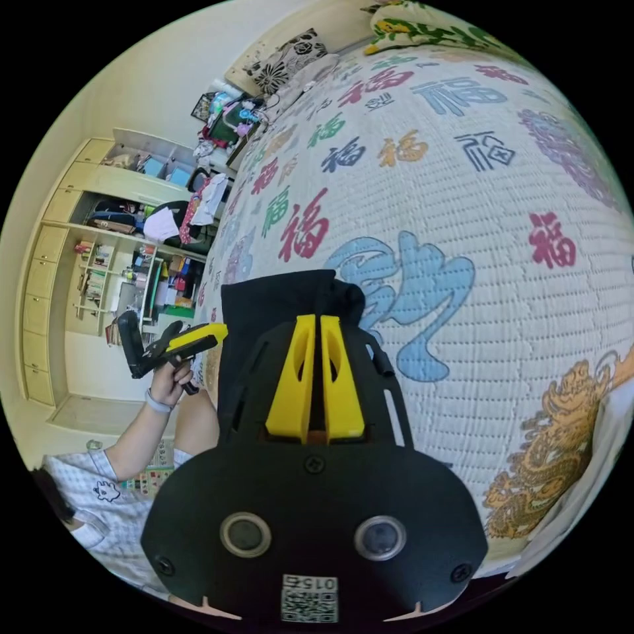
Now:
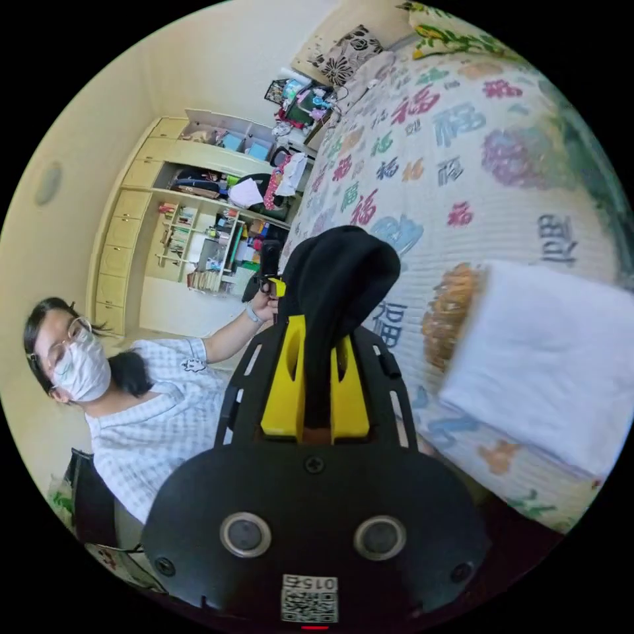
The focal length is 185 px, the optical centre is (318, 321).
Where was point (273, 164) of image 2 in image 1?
[192, 189]
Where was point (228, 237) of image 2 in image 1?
[146, 279]
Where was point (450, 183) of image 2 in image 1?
[500, 171]
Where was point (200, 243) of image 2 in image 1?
[117, 288]
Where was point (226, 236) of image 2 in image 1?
[143, 277]
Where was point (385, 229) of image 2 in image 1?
[360, 266]
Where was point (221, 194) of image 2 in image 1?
[137, 228]
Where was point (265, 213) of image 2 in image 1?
[184, 247]
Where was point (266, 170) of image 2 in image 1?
[184, 197]
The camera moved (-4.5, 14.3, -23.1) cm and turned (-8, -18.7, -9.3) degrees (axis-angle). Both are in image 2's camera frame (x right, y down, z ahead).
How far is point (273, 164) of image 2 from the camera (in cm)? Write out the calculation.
Match in image 1: (192, 189)
Lens distortion: too large to triangulate
Depth ≈ 152.7 cm
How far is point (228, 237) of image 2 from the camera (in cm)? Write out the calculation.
Match in image 1: (146, 279)
Lens distortion: too large to triangulate
Depth ≈ 222.1 cm
